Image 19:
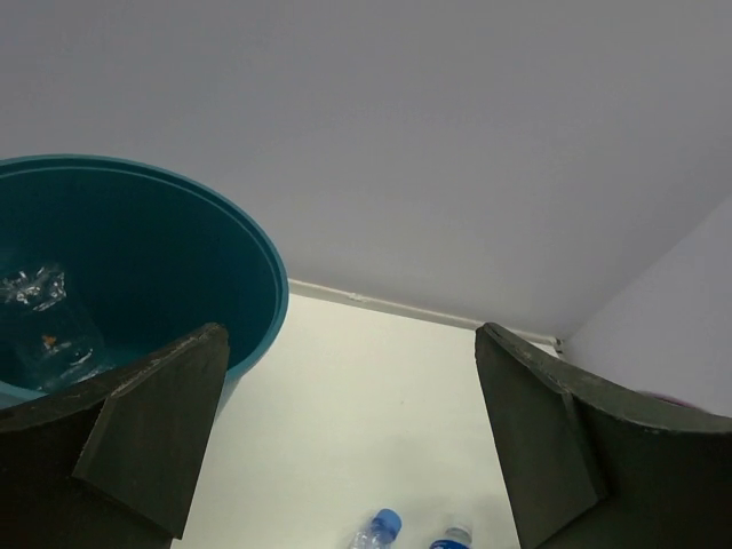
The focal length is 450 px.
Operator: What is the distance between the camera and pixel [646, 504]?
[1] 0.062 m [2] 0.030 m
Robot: 1
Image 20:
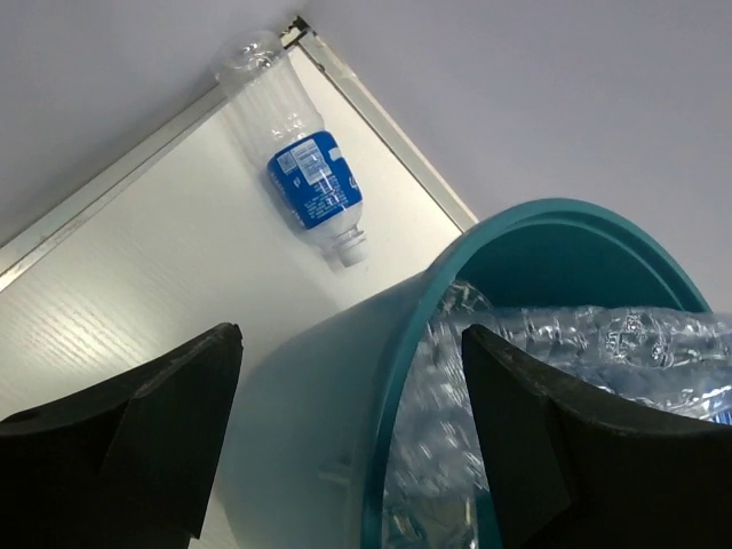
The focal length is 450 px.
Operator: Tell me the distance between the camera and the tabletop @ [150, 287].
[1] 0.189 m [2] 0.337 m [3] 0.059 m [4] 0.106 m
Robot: 2
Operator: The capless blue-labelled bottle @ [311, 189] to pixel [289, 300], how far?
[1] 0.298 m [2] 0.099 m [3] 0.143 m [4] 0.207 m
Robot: 2
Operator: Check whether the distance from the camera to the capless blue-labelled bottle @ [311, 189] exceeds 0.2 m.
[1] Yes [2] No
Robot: 1
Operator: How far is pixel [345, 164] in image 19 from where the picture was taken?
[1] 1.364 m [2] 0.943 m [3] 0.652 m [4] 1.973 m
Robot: 3
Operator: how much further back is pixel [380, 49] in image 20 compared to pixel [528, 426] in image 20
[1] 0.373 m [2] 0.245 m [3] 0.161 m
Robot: 1
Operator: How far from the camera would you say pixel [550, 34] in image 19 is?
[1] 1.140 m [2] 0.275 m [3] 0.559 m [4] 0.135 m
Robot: 3
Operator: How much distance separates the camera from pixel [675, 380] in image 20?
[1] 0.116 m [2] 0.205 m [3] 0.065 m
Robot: 2
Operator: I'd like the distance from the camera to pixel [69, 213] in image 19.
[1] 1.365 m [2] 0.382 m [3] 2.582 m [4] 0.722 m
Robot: 2
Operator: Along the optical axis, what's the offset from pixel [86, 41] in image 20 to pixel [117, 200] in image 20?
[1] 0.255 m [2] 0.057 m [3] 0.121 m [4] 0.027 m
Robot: 3
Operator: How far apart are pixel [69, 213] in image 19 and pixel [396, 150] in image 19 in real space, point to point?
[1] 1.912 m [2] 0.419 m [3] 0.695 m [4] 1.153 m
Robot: 2
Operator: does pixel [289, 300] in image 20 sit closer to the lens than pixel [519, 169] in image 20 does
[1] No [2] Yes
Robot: 2
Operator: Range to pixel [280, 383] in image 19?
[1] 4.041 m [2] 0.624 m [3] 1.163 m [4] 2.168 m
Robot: 2
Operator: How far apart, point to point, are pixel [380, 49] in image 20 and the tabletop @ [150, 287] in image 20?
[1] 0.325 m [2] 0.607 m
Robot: 1
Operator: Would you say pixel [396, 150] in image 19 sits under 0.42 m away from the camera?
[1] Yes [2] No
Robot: 2
